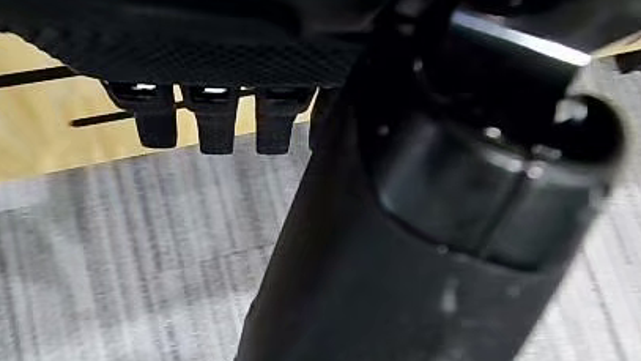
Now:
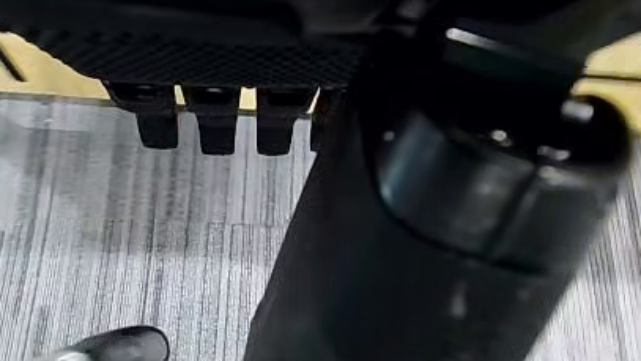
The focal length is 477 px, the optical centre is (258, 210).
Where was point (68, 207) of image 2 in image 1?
[47, 293]
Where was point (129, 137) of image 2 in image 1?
[89, 197]
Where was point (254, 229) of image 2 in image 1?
[248, 254]
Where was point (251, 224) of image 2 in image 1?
[243, 250]
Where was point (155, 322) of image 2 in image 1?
out of view
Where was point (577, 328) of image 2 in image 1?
hidden
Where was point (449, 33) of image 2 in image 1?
moved
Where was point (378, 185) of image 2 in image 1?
on the gripper
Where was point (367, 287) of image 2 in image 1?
on the gripper
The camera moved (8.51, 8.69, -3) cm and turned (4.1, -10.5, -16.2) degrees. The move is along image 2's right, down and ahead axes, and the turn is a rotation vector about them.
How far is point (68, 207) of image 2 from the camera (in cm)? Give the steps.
In image 1: (47, 293)
Lens distortion: small
Without the rotation = (47, 293) rotated by (-4.1, 10.5, 16.2) degrees = (124, 274)
Parallax in y = 274 - 207 = 67 px
Pixels from centre = 274 - 210 = 64 px
Depth = (focal length × move down - pixels from centre × move ahead) / parallax = (477 × 8.69 - 64 × (-3)) / 67 = (4145.13 - (-192)) / 67 = 4337.13 / 67 = 64.7 cm
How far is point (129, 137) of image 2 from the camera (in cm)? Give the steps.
In image 1: (89, 197)
Lens distortion: small
Without the rotation = (89, 197) rotated by (-4.1, 10.5, 16.2) degrees = (187, 198)
Parallax in y = 198 - 137 = 61 px
Pixels from centre = 198 - 210 = -12 px
Depth = (focal length × move down - pixels from centre × move ahead) / parallax = (477 × 8.69 - (-12) × (-3)) / 61 = (4145.13 - 36) / 61 = 4109.13 / 61 = 67.4 cm
